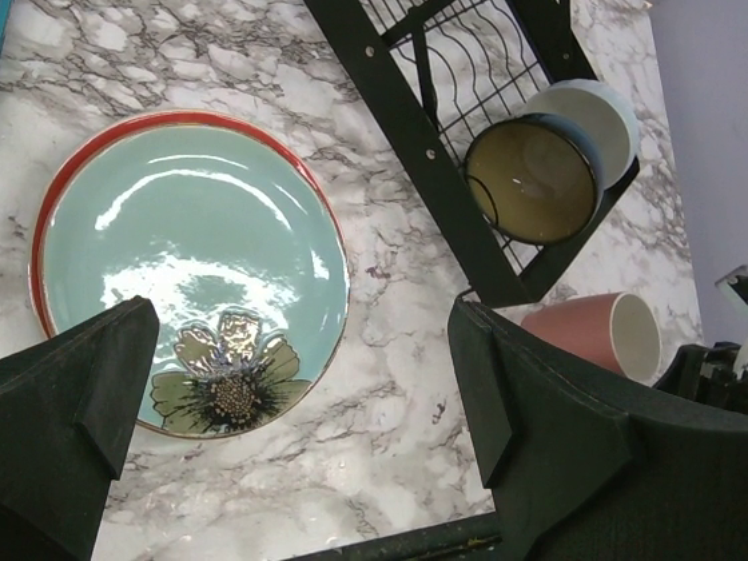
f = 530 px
Q: If the gripper moves 820 mm in the direction it points, is it still short of the white bowl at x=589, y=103, or not?
A: No.
Q: How much space is there between your fingertips and the pink mug?
A: ~387 mm.
Q: Tool tip moves 100 mm along its heading. Still short of the flower afterwards?
A: No.
Q: sideways move needed to align with the flower?
A: Left by 50 mm.
Q: Relative to the hand, does the white bowl fall on the left or right?
A: Right.
